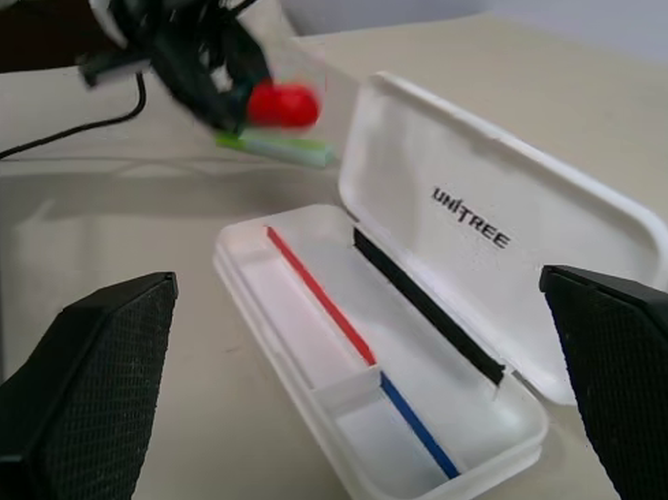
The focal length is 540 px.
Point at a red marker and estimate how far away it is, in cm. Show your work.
Location: (277, 105)
Edge pixels: (282, 127), (284, 85)
Span in pixels = √((284 − 282)² + (127 − 85)²) = 42 px
Physical span ≈ 1.6 cm
Depth = focal length × physical span / span in pixels = 540 × 1.6 / 42 = 20.6 cm
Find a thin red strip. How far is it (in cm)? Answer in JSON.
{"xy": [275, 238], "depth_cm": 32.6}
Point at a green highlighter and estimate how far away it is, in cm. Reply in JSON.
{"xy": [275, 145], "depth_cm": 44.1}
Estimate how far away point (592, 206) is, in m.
0.207
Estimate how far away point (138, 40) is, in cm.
25.5
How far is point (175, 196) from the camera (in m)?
0.395
